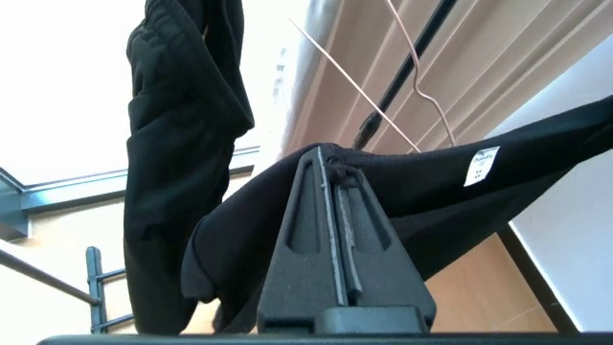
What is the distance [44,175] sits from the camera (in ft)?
3.470

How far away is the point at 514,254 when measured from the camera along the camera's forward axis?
149.6cm

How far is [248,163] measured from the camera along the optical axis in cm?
142.9

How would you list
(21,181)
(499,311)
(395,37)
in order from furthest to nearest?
(499,311) → (21,181) → (395,37)

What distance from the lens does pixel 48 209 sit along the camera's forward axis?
1146 mm

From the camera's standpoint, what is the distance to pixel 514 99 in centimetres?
130.4

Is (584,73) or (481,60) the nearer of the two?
(481,60)

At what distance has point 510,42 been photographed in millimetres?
815

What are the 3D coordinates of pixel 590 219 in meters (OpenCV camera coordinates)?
(1.105, 0.187, 1.191)

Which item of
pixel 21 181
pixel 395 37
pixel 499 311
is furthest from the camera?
pixel 499 311

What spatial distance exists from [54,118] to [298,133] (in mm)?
691

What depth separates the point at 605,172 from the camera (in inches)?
44.01

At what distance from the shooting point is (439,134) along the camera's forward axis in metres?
1.215

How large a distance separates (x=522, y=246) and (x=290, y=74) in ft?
4.615

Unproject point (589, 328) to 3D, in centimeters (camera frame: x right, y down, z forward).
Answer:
(117.9, 64.5, 127.8)

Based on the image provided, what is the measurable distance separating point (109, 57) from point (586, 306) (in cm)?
190.9

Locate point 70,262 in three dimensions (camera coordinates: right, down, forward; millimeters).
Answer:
(-822, 323, 1107)

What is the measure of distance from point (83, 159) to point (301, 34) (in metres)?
0.898

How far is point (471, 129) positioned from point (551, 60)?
367mm

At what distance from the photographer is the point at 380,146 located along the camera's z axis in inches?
46.31

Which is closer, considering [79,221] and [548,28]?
[548,28]

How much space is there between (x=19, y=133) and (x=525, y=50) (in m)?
1.461

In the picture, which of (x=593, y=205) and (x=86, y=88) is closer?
(x=86, y=88)
